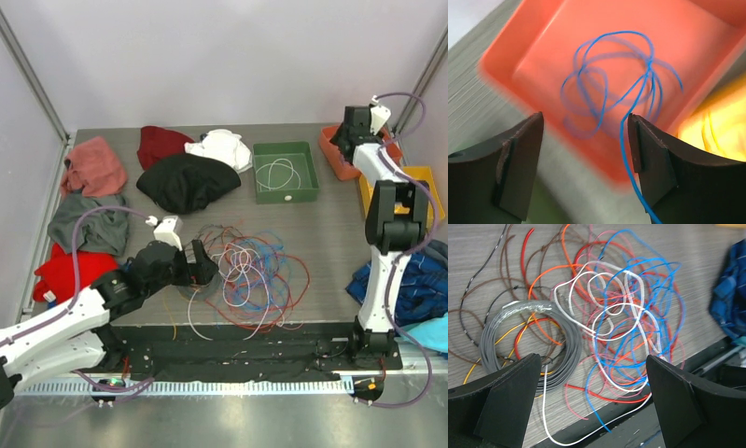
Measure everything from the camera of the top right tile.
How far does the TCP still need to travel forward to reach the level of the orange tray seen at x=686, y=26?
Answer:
Close to 125 mm.
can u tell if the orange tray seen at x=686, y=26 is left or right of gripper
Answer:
It's right for the orange tray seen at x=686, y=26.
